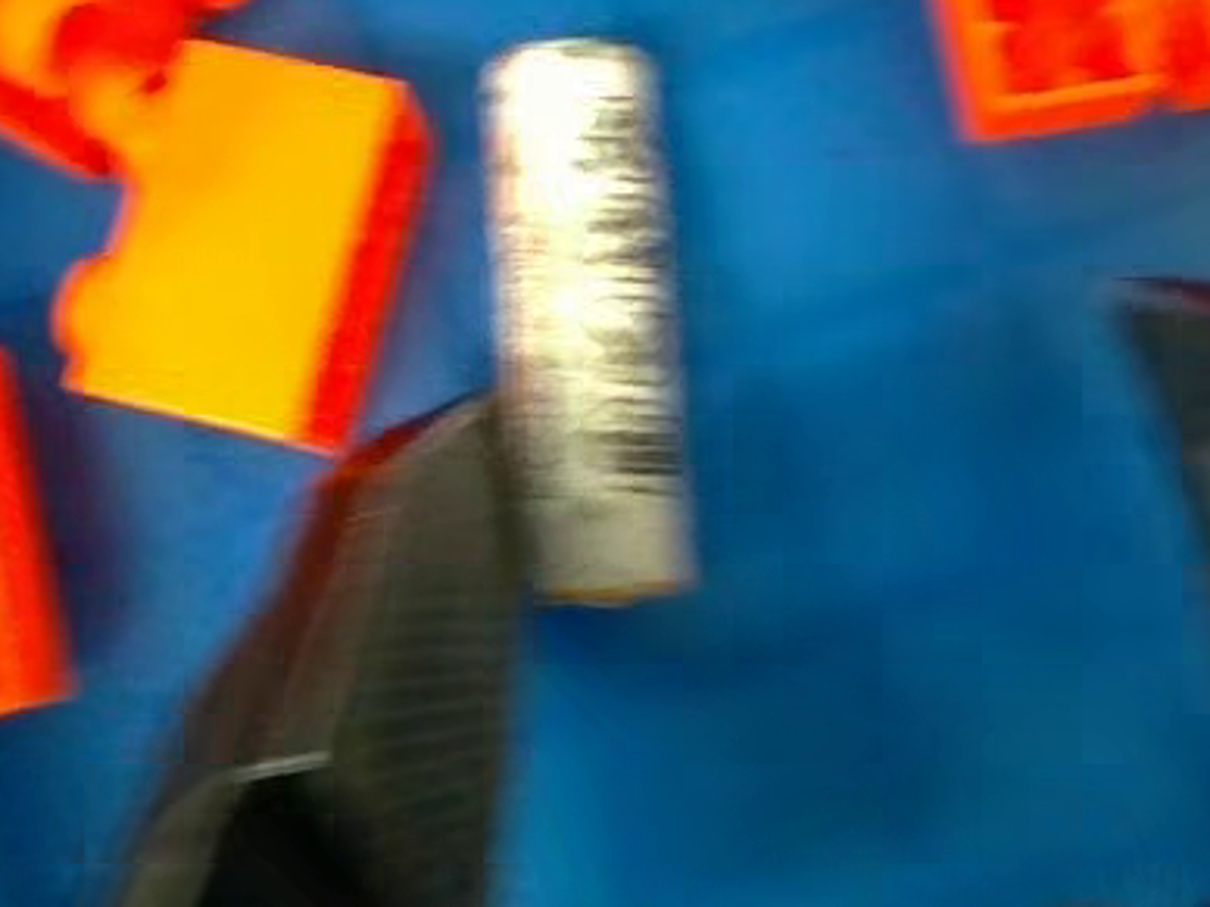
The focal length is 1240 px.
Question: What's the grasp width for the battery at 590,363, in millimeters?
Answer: 16

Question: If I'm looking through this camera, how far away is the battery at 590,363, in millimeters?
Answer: 105

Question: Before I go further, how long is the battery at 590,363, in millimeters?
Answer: 49

